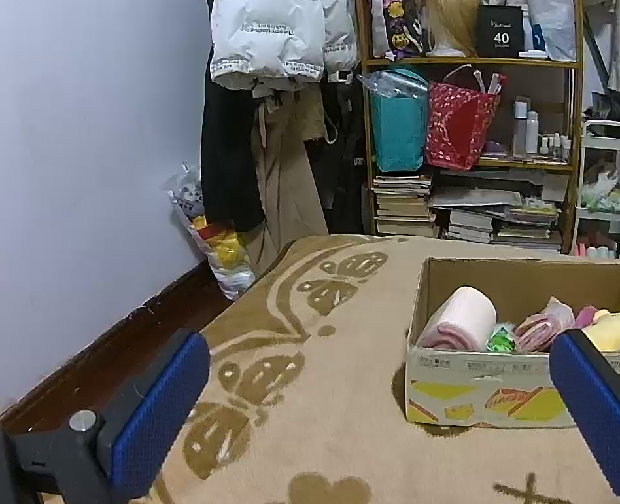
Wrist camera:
Question: what depth is point (396, 61) at
A rough figure will do.
Answer: Close to 114 cm.

Question: Estimate depth: point (332, 406). A rough figure will do.
Answer: Around 41 cm.

Question: Give the 3D distance separating point (119, 55) and point (410, 188). A rough figure will do.
Answer: 104 cm

Question: What's the distance to point (119, 55) from the camera position? A rough figure will do.
Answer: I'd say 105 cm.

Question: Is point (397, 2) set back farther from the camera than point (558, 418)? True or false?
Answer: True.

